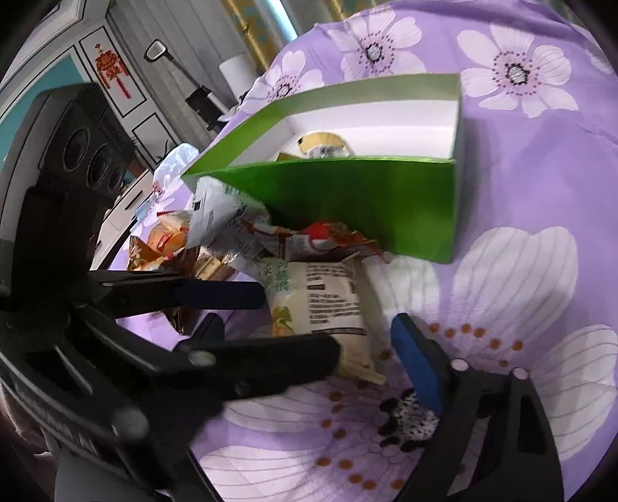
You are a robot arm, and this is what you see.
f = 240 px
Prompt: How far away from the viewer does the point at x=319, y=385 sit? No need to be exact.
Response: 11 centimeters

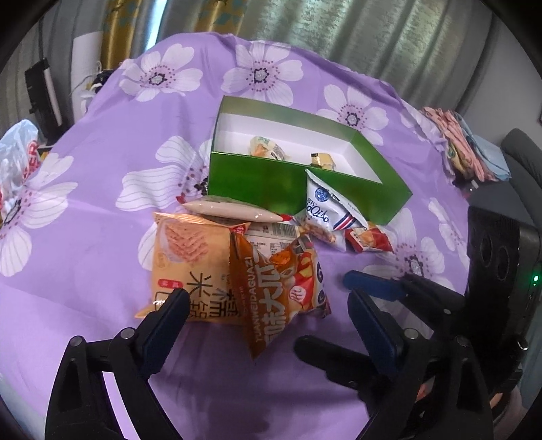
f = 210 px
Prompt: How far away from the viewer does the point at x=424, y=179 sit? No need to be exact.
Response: 55 centimeters

